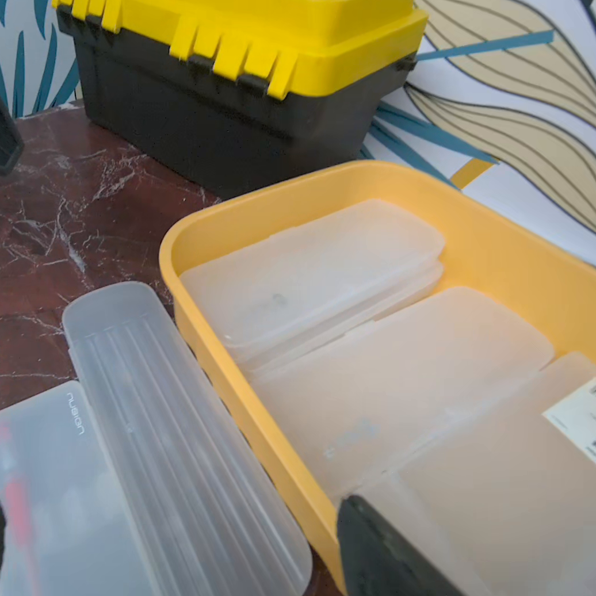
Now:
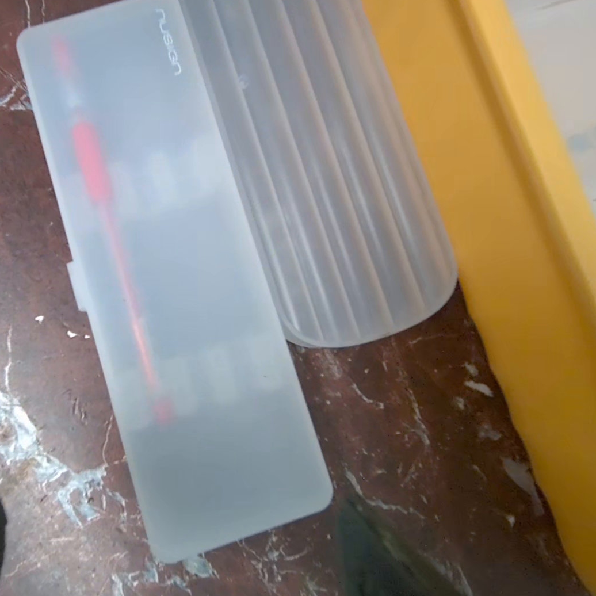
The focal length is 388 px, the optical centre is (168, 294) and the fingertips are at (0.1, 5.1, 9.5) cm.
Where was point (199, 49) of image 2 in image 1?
[98, 410]
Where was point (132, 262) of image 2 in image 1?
[46, 594]
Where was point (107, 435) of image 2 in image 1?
out of view
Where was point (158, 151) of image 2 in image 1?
[70, 489]
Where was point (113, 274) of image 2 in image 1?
out of view
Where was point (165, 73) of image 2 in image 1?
[73, 433]
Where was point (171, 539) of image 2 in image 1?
out of view
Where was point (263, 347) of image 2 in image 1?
out of view
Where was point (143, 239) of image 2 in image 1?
[58, 570]
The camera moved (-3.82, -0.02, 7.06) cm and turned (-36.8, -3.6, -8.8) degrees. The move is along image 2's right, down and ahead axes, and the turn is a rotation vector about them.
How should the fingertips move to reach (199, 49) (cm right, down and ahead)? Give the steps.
Same point in image 1: (98, 410)
Lens distortion: small, but non-square pixels can throw off triangulation
Estimated depth ≈ 16.4 cm
Right of the camera ≈ 1.3 cm
Down from the camera ≈ -9.7 cm
Offset = (right, down, depth) - fingertips = (1.3, -9.7, 16.4) - (0.1, 5.1, 9.5) = (1.2, -14.8, 6.9) cm
Between the fingers? no
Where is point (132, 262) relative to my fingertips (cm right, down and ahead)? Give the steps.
Same point in image 1: (46, 594)
Lens distortion: small
Corrected for the turn = (46, 594) rotated by (36.8, 3.6, 8.8) degrees = (76, 284)
Disparity in x = 76 - 132 = -56 px
Pixels from centre = 76 - 168 = -92 px
Depth = (focal length · move right - pixels from centre · move ahead) / disparity = (388 · (-3.82) - (-92) · 7.06) / (-56) = (-1482.16 - (-649.52)) / (-56) = -832.64 / (-56) = 14.9 cm
Right of the camera = (x - centre x) · depth / focal length = (132 - 168) · 14.9 / 388 = -1.4 cm
Down from the camera = (y - centre y) · depth / focal length = (262 - 294) · 14.9 / 388 = -1.2 cm
Offset = (right, down, depth) - fingertips = (-1.4, -1.2, 14.9) - (0.1, 5.1, 9.5) = (-1.5, -6.3, 5.4) cm
Between the fingers? no
